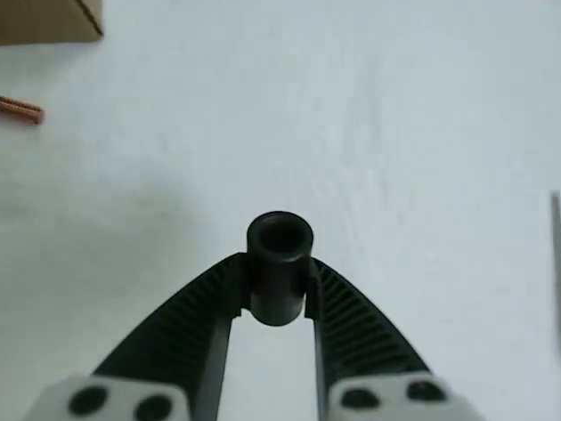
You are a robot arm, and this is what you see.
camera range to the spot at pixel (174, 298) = 10.7 centimetres
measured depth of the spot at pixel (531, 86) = 23.3 centimetres
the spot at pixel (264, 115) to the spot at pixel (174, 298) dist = 13.8 centimetres
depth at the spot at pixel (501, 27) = 23.8 centimetres
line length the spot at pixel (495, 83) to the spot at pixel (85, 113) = 23.0 centimetres
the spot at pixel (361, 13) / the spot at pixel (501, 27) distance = 8.6 centimetres
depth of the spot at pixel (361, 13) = 23.4 centimetres
